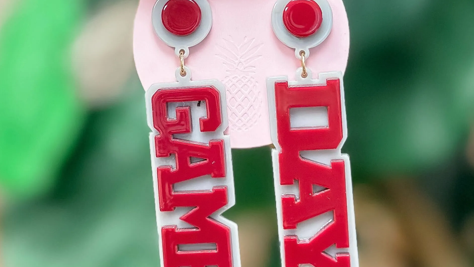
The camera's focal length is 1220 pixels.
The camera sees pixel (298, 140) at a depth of 28 centimetres.
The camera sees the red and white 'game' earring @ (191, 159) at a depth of 28 centimetres.
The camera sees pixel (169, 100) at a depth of 28 centimetres.
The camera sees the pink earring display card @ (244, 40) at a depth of 29 centimetres.
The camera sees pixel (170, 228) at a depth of 28 centimetres.
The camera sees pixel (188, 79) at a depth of 29 centimetres.
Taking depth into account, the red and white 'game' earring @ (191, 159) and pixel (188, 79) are 2 centimetres apart.
